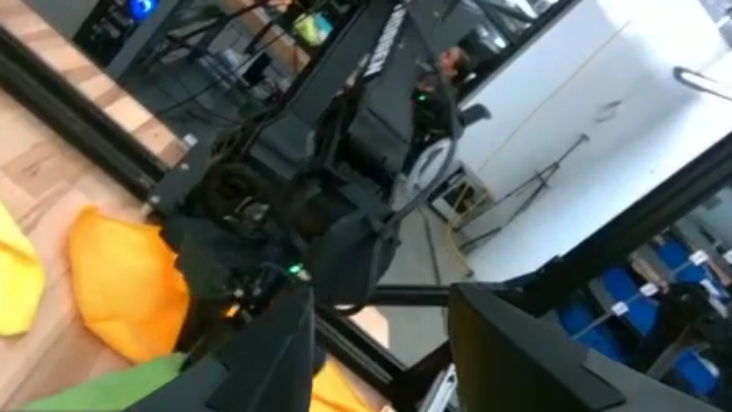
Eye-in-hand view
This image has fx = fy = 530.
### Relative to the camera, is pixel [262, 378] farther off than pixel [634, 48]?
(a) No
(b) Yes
a

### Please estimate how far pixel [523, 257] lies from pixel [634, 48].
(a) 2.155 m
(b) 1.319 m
a

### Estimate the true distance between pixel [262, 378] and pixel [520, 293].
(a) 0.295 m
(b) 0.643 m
b

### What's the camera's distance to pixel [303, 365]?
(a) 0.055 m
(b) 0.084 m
b

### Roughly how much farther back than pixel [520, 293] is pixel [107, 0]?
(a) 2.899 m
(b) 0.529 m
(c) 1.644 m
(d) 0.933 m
c

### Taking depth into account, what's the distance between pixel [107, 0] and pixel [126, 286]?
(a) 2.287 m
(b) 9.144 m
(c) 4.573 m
a

